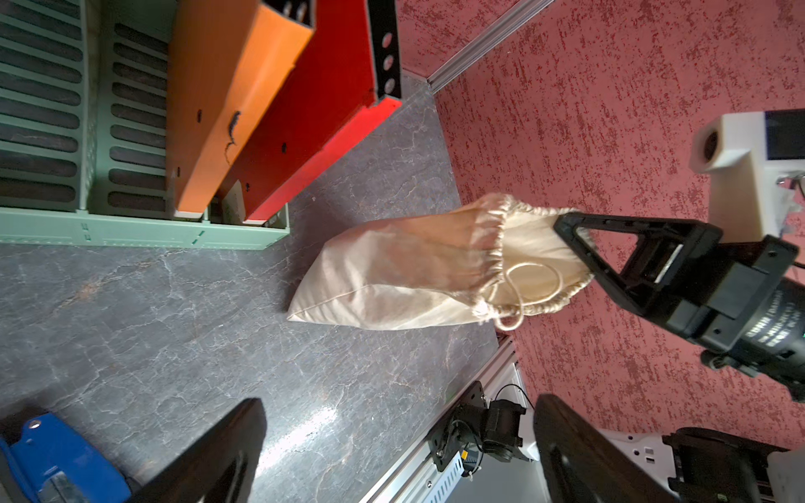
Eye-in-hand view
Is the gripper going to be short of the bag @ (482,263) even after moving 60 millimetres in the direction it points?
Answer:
yes
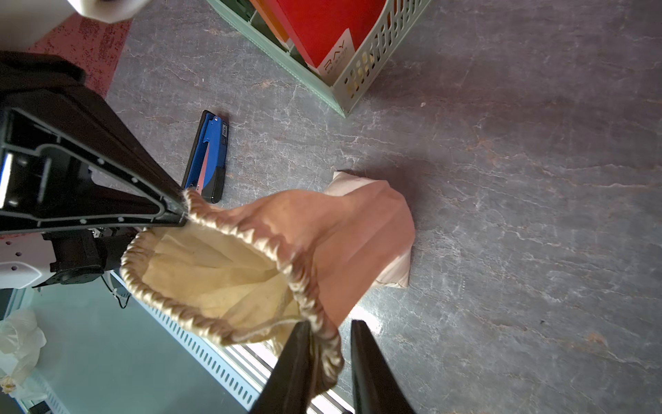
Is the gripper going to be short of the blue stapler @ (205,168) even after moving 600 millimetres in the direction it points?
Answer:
no
